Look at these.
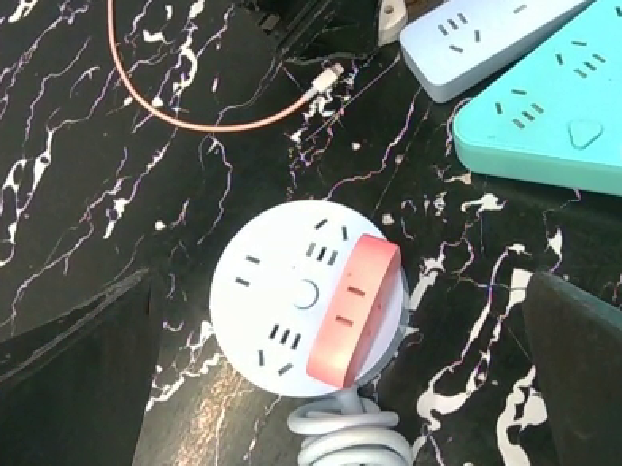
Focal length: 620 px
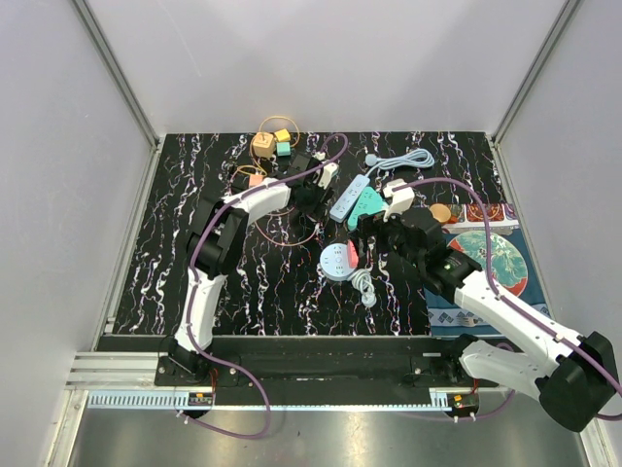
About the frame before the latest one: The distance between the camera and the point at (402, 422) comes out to 31.8 centimeters.
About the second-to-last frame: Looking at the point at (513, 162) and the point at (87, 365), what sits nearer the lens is the point at (87, 365).
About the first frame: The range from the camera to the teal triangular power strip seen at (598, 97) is 29.7 centimeters.
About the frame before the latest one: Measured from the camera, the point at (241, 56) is 39.6 centimeters away.
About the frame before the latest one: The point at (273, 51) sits 39.2 centimeters from the camera.
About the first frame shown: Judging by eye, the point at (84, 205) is 39.4 centimeters from the camera.
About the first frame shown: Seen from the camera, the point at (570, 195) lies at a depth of 32.6 centimeters.
